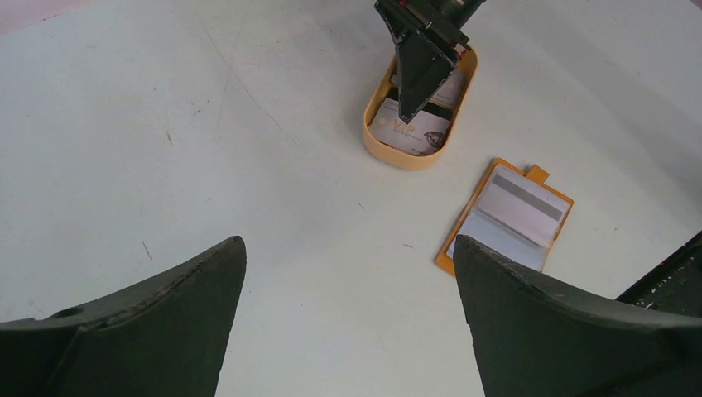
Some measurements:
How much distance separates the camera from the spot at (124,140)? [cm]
43.4 centimeters.

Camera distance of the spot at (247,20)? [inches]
20.0 inches.

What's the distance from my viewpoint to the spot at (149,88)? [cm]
46.3 centimeters.

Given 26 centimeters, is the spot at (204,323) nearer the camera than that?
Yes.

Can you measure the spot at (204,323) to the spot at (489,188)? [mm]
373 millimeters.

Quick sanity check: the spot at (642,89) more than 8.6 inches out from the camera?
Yes.

